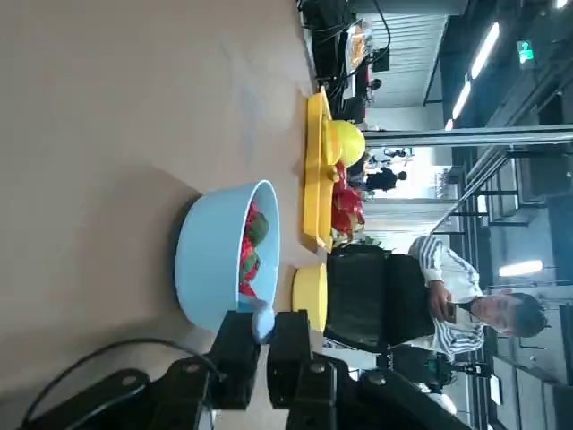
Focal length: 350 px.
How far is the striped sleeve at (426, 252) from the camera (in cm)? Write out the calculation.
Physical span ≈ 19.3 cm
Opposite edges: (425, 277), (427, 235)
Span in the image = √((427 - 425)² + (277 - 235)²) = 42 px
Depth = focal length · physical span / span in the image = 350 · 19.3 / 42 = 160.8 cm
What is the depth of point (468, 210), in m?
6.625
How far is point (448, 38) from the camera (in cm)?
566.8
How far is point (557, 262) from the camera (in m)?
5.141
